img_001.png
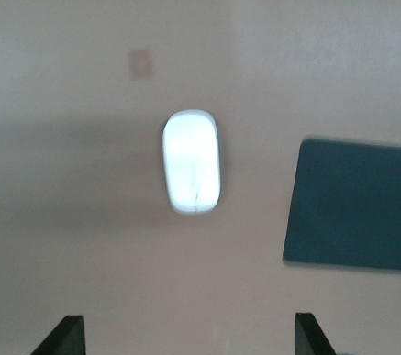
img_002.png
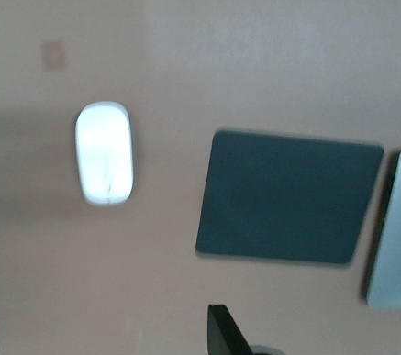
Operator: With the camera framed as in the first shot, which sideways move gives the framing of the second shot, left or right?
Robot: right
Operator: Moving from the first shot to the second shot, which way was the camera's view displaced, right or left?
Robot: right
